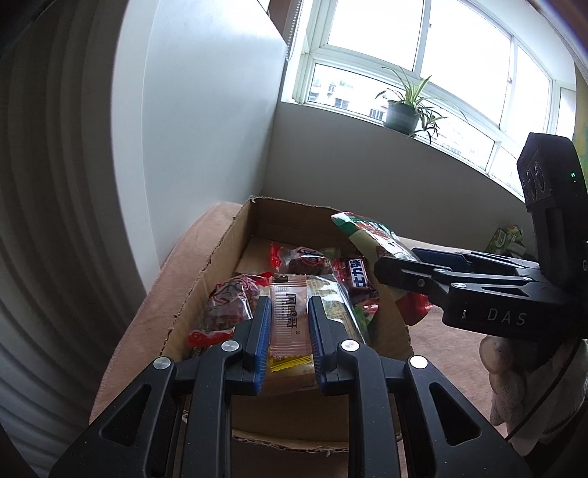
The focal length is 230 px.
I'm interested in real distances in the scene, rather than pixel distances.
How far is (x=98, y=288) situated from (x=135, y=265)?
0.396ft

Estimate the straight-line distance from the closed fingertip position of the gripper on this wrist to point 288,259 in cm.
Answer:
12.3

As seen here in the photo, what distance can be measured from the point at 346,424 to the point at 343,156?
29.31 inches

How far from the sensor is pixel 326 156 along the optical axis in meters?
0.725

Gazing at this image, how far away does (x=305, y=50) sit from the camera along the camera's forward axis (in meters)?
0.984

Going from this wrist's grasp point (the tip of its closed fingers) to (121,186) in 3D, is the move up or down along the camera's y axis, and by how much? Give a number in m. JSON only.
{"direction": "up", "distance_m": 0.077}

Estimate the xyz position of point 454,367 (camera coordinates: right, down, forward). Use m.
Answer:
(0.201, 0.150, 0.191)

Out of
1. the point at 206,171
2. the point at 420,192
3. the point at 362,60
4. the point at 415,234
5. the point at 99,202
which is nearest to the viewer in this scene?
the point at 99,202

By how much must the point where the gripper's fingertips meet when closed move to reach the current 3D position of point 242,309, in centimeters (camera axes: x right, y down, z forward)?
(-3.2, 1.0, 1.8)

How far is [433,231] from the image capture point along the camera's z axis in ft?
2.697

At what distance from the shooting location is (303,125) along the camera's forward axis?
676mm

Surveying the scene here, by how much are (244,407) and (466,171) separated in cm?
99.2

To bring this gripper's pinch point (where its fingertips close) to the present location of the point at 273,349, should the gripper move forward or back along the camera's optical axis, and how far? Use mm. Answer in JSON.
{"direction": "back", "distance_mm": 20}

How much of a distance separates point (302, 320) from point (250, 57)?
1.402 feet

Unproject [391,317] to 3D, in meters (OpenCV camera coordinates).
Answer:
(0.092, 0.066, 0.183)

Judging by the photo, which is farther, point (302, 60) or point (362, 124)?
point (302, 60)

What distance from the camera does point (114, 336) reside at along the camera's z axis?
10.91 inches

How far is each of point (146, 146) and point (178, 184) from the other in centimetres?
8.2

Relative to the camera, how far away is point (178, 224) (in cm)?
25.5

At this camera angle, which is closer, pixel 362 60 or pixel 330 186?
pixel 330 186

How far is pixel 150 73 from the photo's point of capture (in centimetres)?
11.5

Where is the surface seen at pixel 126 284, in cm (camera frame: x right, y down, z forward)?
(-16.6, 4.0, 18.4)

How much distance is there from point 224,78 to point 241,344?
33.1 cm

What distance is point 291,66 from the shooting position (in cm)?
60.6

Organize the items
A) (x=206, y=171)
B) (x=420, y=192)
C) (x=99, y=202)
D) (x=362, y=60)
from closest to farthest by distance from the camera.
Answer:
(x=99, y=202)
(x=206, y=171)
(x=420, y=192)
(x=362, y=60)

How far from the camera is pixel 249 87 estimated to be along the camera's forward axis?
1.177 feet

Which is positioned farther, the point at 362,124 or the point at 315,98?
the point at 315,98
